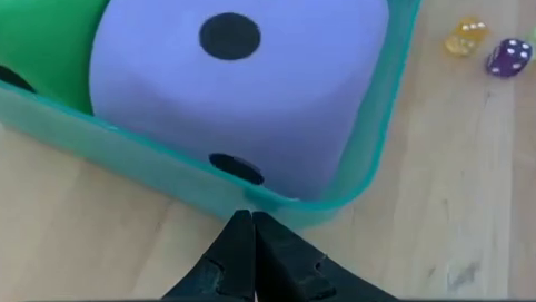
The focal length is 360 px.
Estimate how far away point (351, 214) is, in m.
0.156
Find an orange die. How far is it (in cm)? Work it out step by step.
Position in the image: (468, 35)
Opposite edges: (455, 29), (478, 46)
Span in pixels = sqrt((478 - 455)^2 + (46 - 29)^2) = 29 px
Actual span: about 1.5 cm
Depth = focal length * actual span / span in pixels = 360 * 1.5 / 29 = 18.6 cm
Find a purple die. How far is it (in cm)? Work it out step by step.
Position in the image: (510, 56)
Opposite edges: (497, 46), (521, 71)
Span in pixels = sqrt((521 - 497)^2 + (71 - 46)^2) = 35 px
Actual span: about 1.7 cm
Depth = focal length * actual span / span in pixels = 360 * 1.7 / 35 = 17.5 cm
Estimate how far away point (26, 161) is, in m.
0.173
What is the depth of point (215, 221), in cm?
15.8
